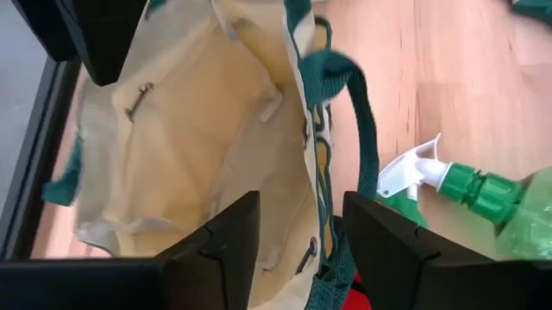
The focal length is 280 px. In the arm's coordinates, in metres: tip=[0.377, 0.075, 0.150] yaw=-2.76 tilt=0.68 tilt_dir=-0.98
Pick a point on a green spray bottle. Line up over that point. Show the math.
Green spray bottle: pixel (509, 201)
Going straight down, the gripper lands at: (318, 230)
Gap right in the picture ~ 0.136 m
Gap up in the picture ~ 0.016 m
Picture right, in the arm's axes = (cos(yaw), sin(yaw)) = (cos(-2.76), sin(-2.76)) = (-0.928, -0.372)
Picture up, in the arm's axes = (-sin(yaw), cos(yaw)) = (0.372, -0.928)
Move = gap right * picture right + gap up * picture up = 0.136 * (-0.928, -0.372) + 0.016 * (0.372, -0.928) = (-0.120, -0.065) m
New position = tip + move = (0.377, 0.075) + (-0.120, -0.065) = (0.257, 0.010) m
Distance to move = sqrt((-0.120)**2 + (-0.065)**2) = 0.136 m
Lined up already (within 0.02 m)? 0.136 >= 0.02, so no
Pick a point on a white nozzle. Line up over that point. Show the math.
White nozzle: pixel (412, 170)
Going straight down, the gripper lands at: (318, 230)
Gap right in the picture ~ 0.082 m
Gap up in the picture ~ 0.047 m
Picture right, in the arm's axes = (cos(yaw), sin(yaw)) = (cos(-2.76), sin(-2.76)) = (-0.928, -0.372)
Picture up, in the arm's axes = (-sin(yaw), cos(yaw)) = (0.372, -0.928)
Move = gap right * picture right + gap up * picture up = 0.082 * (-0.928, -0.372) + 0.047 * (0.372, -0.928) = (-0.059, -0.074) m
New position = tip + move = (0.377, 0.075) + (-0.059, -0.074) = (0.318, 0.001) m
Distance to move = sqrt((-0.059)**2 + (-0.074)**2) = 0.095 m
Lined up already (within 0.02 m)? 0.095 >= 0.02, so no
